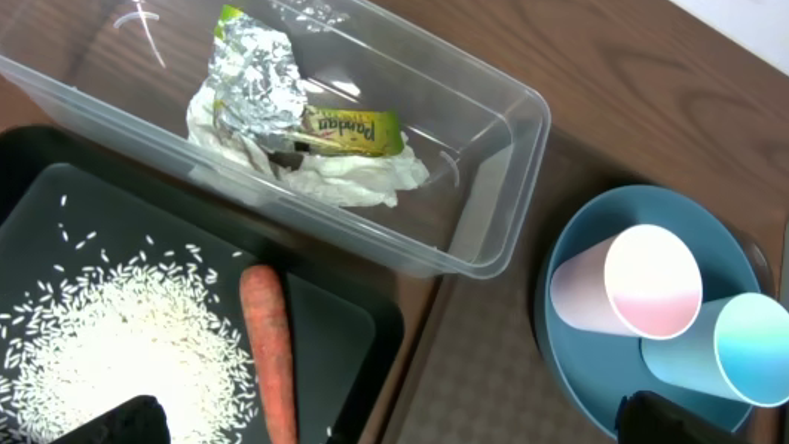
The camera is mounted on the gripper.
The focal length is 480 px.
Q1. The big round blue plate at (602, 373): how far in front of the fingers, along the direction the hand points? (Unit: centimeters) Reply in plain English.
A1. In the gripper's forward direction, the gap from the tips to the big round blue plate at (602, 373) measures 23.3 centimeters.

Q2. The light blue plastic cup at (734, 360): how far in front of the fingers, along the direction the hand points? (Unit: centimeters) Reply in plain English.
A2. In the gripper's forward direction, the gap from the tips to the light blue plastic cup at (734, 360) measures 21.6 centimeters.

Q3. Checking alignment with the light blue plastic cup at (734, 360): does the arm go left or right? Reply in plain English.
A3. To bring the tool in line with the light blue plastic cup at (734, 360), nudge it right.

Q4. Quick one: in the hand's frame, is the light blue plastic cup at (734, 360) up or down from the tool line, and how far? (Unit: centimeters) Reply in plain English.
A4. The gripper's vertical error to the light blue plastic cup at (734, 360), expressed in its own frame, is 16.1 centimeters down.

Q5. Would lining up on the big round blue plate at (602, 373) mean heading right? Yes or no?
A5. Yes

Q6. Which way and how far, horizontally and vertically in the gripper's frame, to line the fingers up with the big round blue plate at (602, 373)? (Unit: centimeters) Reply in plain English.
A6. The alignment correction needed for the big round blue plate at (602, 373) in the gripper's frame is 17.1 centimeters right and 18.8 centimeters down.

